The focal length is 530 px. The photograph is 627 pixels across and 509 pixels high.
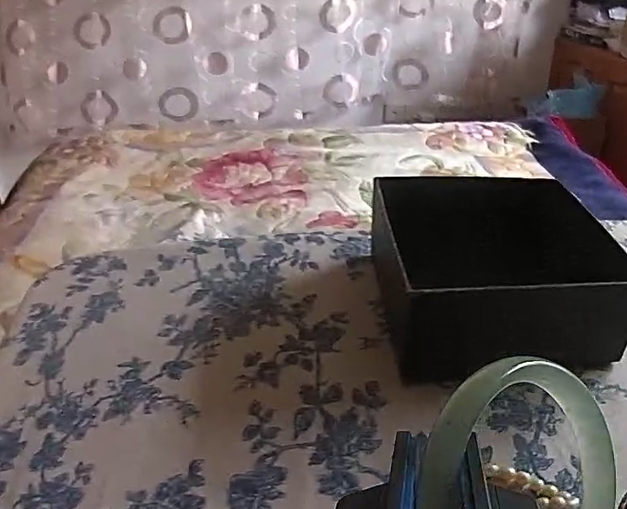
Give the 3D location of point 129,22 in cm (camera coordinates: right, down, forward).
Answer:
(-74.9, -89.5, 184.5)

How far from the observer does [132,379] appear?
26.8 cm

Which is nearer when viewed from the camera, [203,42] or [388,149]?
[388,149]

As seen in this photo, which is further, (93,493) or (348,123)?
(348,123)

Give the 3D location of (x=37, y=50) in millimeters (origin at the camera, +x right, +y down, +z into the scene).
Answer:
(-1142, -822, 1824)

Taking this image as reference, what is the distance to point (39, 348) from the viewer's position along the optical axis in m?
0.292

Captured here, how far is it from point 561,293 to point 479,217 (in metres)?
0.120

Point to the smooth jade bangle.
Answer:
[519,481]

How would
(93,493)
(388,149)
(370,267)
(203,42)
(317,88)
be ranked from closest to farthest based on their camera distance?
(93,493) → (370,267) → (388,149) → (203,42) → (317,88)

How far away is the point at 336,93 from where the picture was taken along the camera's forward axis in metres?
2.119

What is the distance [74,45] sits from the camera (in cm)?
184.6

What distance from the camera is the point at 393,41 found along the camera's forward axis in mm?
2022

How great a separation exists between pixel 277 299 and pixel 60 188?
3.169ft

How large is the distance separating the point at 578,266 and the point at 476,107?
2.041 m

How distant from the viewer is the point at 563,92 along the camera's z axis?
1737 millimetres

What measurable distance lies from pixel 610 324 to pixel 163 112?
205.9 cm

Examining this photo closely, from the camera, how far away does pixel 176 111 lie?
2.057 meters

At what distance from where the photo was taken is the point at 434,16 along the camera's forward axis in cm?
197.0
